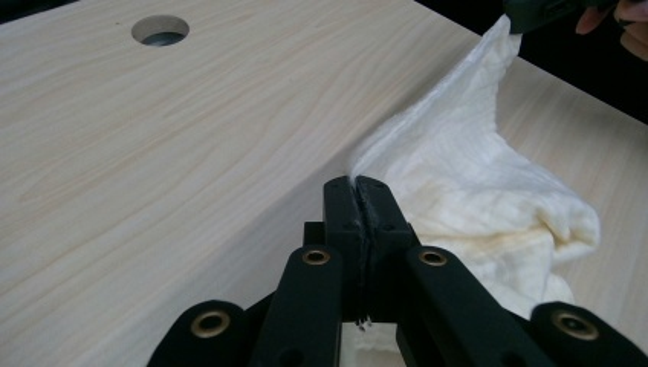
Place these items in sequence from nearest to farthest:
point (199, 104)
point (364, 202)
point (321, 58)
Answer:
point (364, 202) < point (199, 104) < point (321, 58)

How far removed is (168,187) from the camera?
21.4cm

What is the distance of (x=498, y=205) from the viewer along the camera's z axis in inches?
7.86

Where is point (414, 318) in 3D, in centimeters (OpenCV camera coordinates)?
(1.9, 2.8, 7.0)

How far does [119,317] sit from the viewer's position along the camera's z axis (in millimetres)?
170

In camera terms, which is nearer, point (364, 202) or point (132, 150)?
point (364, 202)

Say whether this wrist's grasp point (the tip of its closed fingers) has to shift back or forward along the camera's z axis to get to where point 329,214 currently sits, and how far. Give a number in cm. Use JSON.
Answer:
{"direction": "back", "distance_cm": 2.6}

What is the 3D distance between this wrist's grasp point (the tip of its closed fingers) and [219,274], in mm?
110

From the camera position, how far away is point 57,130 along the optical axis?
0.228m

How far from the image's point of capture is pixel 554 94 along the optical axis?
0.318 meters

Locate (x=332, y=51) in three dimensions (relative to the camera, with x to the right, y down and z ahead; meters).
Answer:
(0.008, -0.126, 0.314)

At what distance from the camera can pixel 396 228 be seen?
80mm

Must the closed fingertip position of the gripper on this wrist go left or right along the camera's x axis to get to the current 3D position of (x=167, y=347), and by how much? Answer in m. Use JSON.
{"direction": "left", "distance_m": 0.034}

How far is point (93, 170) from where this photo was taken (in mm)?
214

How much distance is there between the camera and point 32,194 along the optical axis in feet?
0.658

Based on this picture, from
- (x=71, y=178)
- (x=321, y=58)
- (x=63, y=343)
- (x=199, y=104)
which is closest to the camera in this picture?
(x=63, y=343)

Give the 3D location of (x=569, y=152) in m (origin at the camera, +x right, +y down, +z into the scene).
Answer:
(0.206, -0.027, 0.277)

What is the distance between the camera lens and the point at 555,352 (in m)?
0.053

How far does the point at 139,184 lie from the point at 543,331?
0.223m

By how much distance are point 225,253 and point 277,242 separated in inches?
1.22

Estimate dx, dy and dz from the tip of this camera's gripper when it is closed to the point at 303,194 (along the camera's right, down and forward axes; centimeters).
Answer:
(-2.4, 0.0, 11.0)

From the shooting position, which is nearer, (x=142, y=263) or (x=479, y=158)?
(x=142, y=263)

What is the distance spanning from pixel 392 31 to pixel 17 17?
1.154 feet

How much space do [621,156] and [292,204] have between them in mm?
284

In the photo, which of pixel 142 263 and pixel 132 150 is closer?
pixel 142 263

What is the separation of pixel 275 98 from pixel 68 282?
7.18 inches

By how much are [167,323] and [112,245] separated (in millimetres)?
58
